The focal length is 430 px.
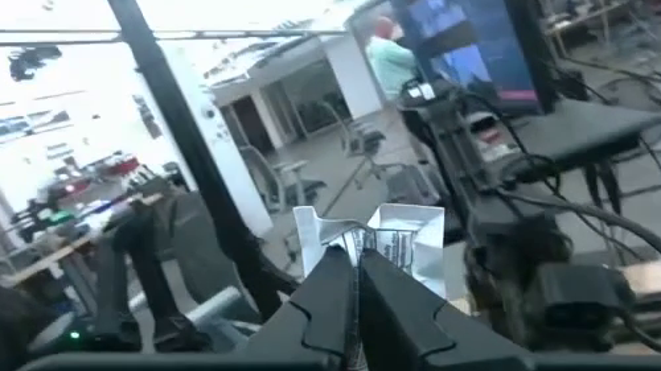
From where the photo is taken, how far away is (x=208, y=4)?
407.8 centimetres

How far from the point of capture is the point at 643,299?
0.62m

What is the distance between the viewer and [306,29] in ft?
15.73

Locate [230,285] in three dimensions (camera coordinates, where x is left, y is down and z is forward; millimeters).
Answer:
(360, 361, 1520)

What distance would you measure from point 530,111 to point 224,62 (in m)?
4.26

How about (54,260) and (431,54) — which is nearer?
(431,54)

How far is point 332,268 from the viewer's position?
0.09 meters

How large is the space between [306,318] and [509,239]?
33.3cm

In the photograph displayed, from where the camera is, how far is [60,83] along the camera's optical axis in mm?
3819

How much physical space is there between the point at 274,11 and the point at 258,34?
0.30 metres

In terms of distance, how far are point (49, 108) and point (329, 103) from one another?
282.1 cm

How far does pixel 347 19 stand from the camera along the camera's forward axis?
4.85 metres

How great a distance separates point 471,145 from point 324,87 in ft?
14.95

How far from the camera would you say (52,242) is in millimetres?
3168

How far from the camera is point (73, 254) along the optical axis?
2999 mm

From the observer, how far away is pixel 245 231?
679 mm

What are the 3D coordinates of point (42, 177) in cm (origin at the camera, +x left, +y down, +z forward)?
(264.4, -7.3, 380.3)

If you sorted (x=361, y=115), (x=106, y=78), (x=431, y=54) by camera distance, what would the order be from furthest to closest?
(x=361, y=115) > (x=106, y=78) > (x=431, y=54)

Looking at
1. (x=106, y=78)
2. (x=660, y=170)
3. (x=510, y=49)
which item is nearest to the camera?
(x=510, y=49)

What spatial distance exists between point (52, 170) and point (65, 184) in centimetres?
18.2

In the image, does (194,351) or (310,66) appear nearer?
(194,351)

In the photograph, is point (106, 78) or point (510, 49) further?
point (106, 78)

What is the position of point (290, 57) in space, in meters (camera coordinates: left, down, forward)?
(0.458, -1.439, 4.820)
